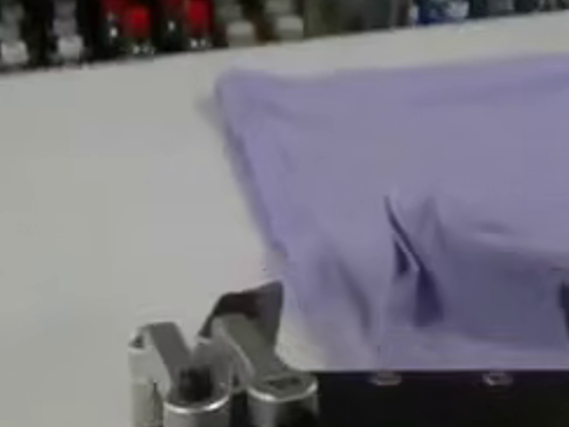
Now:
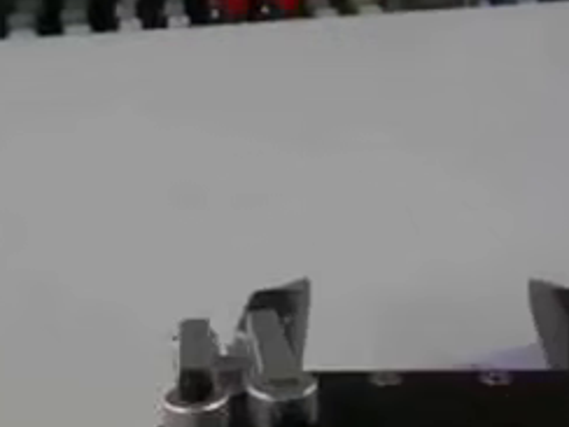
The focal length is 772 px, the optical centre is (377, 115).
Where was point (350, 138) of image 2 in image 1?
[282, 220]
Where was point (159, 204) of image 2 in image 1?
[16, 347]
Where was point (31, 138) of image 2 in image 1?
out of view
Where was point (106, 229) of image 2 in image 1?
out of view
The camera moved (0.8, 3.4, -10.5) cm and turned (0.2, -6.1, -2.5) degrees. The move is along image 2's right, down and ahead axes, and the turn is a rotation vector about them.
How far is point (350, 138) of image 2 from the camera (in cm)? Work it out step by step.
Match in image 1: (282, 220)
Lens distortion: small
Corrected for the turn = (282, 220) rotated by (-0.2, 6.1, 2.5) degrees = (360, 220)
Shift in y = 220 − 138 = 82 px
Pixels from centre = 220 − 115 = 105 px
Depth = (focal length × move down − pixels from centre × move ahead) ÷ shift = (772 × 3.4 − 105 × (-10.5)) ÷ 82 = (2624.8 − (-1102.5)) ÷ 82 = 3727.3 ÷ 82 = 45.5 cm
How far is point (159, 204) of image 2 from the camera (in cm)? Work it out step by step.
Match in image 1: (16, 347)
Lens distortion: small
Corrected for the turn = (16, 347) rotated by (-0.2, 6.1, 2.5) degrees = (102, 326)
Shift in y = 326 − 204 = 122 px
Pixels from centre = 326 − 115 = 211 px
Depth = (focal length × move down − pixels from centre × move ahead) ÷ shift = (772 × 3.4 − 211 × (-10.5)) ÷ 122 = (2624.8 − (-2215.5)) ÷ 122 = 4840.3 ÷ 122 = 39.7 cm
